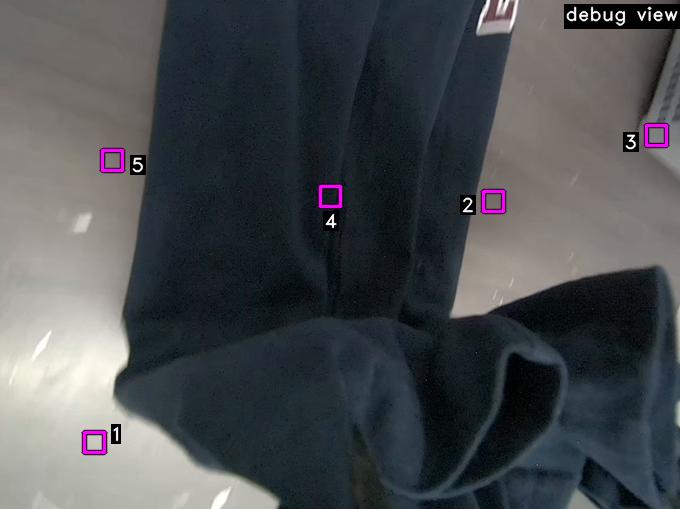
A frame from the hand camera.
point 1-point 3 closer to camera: Point 1
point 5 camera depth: 0.173 m
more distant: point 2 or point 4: Point 2
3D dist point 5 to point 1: 0.136 m
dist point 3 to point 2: 0.216 m
